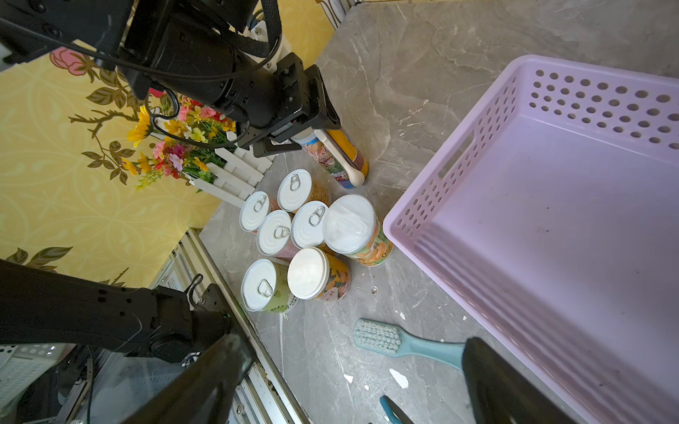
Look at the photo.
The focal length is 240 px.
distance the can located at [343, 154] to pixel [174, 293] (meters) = 0.339
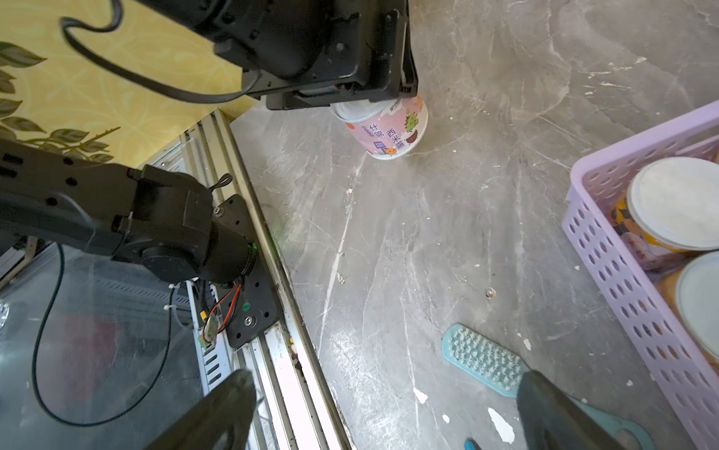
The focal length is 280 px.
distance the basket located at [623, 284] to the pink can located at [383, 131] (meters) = 0.220
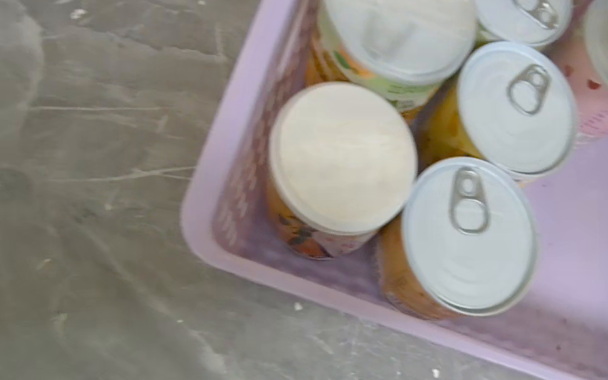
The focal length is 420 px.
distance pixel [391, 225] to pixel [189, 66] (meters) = 0.155
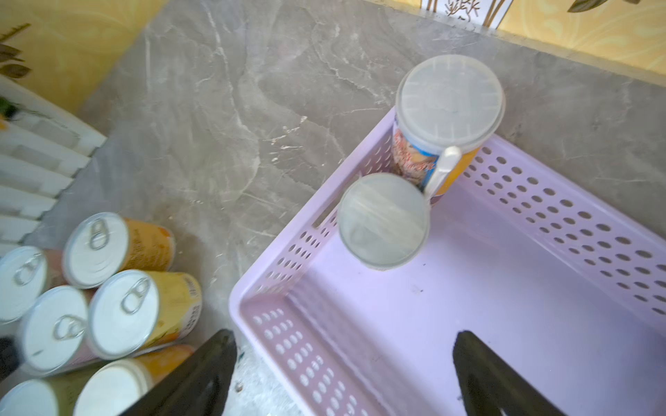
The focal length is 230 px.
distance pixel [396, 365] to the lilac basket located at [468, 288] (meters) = 0.106
